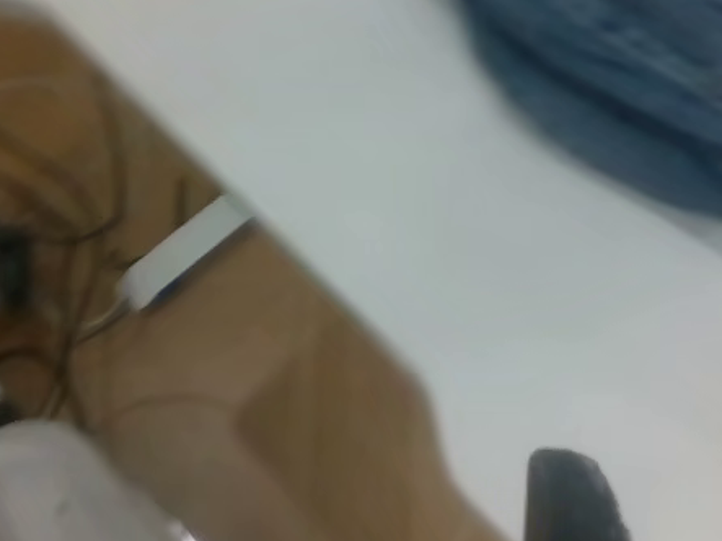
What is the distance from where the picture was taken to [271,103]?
49.3cm

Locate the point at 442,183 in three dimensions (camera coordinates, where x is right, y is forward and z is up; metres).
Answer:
(0.038, 0.461, 0.041)

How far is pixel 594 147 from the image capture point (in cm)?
44.6

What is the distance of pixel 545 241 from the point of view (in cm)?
44.2

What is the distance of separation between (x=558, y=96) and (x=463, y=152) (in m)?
0.05

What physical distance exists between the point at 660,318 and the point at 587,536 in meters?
0.34

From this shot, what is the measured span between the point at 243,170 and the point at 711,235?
0.709 feet

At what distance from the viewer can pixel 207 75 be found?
506 mm

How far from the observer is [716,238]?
43.2cm

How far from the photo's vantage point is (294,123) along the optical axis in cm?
48.6

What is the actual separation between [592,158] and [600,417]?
11.7cm

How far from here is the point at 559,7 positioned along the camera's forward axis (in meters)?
0.46

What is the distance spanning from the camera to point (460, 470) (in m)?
0.40

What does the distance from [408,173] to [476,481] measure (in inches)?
5.81

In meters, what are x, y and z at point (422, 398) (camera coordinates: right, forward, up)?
(0.026, 0.419, -0.054)

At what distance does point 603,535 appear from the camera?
10.2 cm

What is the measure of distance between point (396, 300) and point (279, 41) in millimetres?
161

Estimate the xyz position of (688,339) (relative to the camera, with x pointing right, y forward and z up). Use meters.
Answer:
(0.136, 0.415, -0.029)
